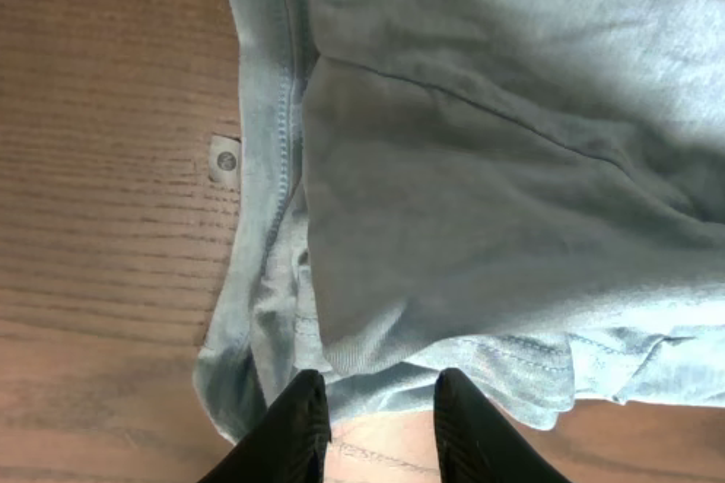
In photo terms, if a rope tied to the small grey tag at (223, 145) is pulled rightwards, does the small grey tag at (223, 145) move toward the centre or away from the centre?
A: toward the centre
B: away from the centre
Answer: A
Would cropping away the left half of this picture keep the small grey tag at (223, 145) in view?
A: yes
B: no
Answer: B
